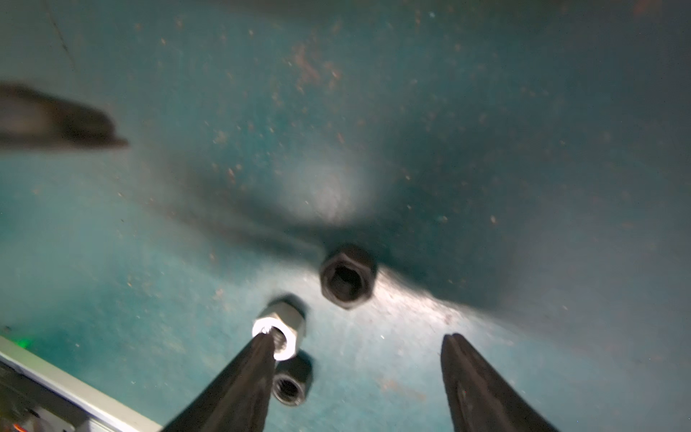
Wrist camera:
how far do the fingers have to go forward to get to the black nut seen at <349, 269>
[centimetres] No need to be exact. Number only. 3
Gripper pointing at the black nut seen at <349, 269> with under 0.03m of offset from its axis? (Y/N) Y.
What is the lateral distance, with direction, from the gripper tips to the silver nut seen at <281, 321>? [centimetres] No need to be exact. 4 left
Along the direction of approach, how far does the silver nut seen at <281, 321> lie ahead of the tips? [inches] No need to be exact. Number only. 1
